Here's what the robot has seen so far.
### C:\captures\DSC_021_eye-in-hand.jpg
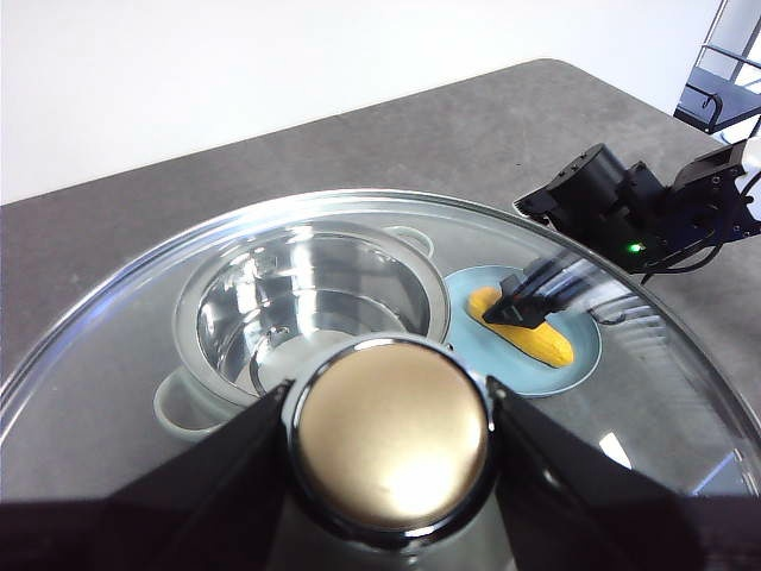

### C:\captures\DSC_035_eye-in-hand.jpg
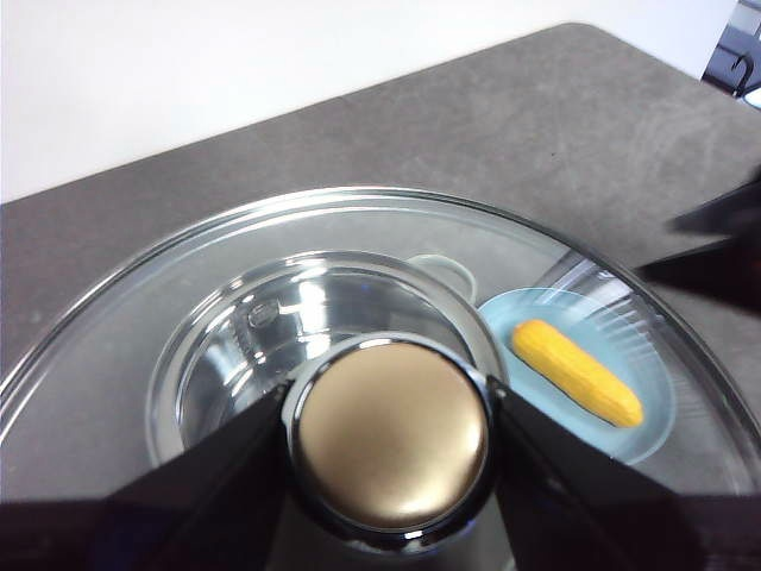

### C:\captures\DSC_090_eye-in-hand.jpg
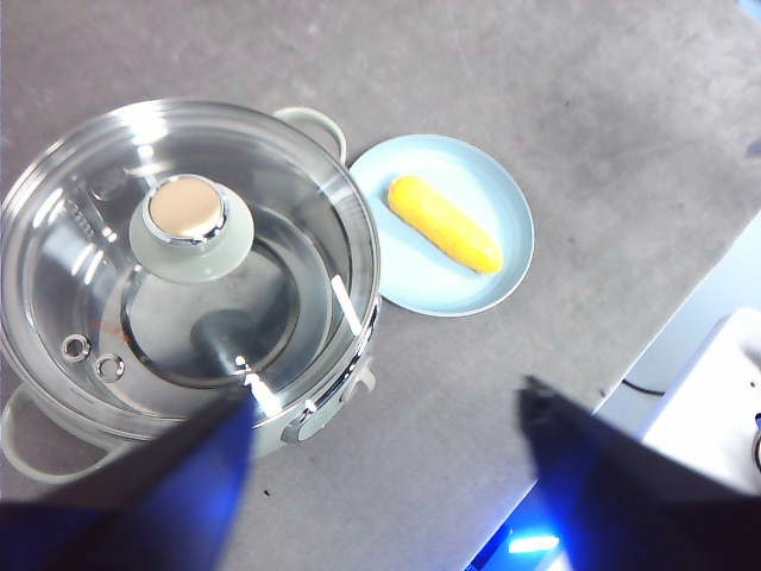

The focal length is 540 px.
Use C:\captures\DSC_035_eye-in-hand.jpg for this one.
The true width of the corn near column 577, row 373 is 44 mm.
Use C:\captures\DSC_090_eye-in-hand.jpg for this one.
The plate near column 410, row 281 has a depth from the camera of 518 mm.
